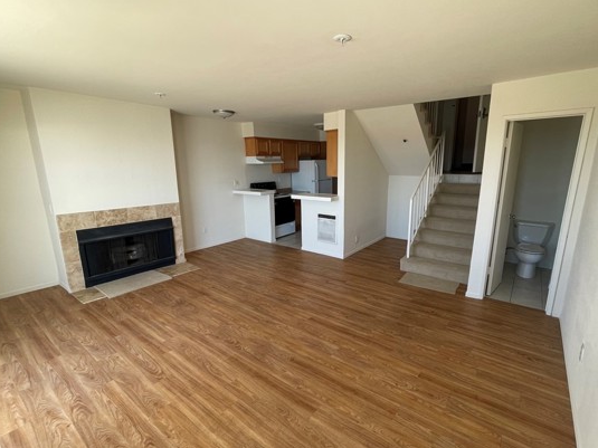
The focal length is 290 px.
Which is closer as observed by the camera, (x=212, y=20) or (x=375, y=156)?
(x=212, y=20)

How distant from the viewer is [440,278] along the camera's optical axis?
3.91 metres

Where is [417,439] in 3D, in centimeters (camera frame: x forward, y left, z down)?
(168, -73, 131)

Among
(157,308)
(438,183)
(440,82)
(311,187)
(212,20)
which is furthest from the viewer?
(311,187)

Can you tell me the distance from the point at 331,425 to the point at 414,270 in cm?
285

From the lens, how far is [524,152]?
406cm

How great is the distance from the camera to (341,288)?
3738mm

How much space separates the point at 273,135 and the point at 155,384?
5003 mm

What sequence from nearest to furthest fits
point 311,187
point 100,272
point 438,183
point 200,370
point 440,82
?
point 200,370 < point 440,82 < point 100,272 < point 438,183 < point 311,187

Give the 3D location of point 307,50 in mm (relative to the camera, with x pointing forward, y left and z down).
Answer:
(2110, -73, -1262)

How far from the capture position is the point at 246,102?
382 centimetres

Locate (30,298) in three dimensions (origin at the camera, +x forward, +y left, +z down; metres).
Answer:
(3.69, 3.31, 0.94)

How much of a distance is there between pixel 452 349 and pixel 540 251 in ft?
7.50

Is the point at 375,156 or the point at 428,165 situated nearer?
the point at 428,165

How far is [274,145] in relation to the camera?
6119 millimetres

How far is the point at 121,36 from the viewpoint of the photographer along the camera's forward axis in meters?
1.93

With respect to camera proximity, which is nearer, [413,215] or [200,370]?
[200,370]

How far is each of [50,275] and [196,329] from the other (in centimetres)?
258

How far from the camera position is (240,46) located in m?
2.05

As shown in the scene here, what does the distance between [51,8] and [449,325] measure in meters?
3.80

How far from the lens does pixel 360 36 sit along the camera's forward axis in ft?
6.08

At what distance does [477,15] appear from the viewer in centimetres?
157

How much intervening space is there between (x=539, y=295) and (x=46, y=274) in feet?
20.9
